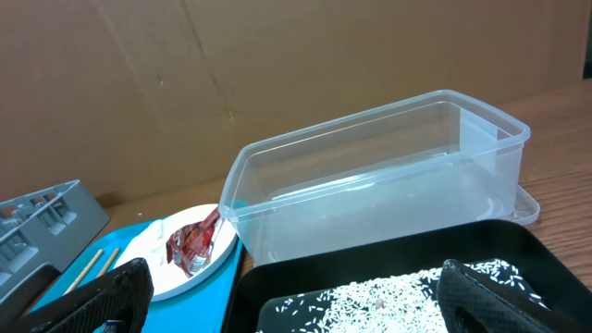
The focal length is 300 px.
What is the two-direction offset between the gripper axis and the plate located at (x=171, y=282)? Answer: 16.0 centimetres left, 23.0 centimetres down
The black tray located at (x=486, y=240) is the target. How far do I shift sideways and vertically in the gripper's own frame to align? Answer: 17.9 centimetres right, 10.8 centimetres down
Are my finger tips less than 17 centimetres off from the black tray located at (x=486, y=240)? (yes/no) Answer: no
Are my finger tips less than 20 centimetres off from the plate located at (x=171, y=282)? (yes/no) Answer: no
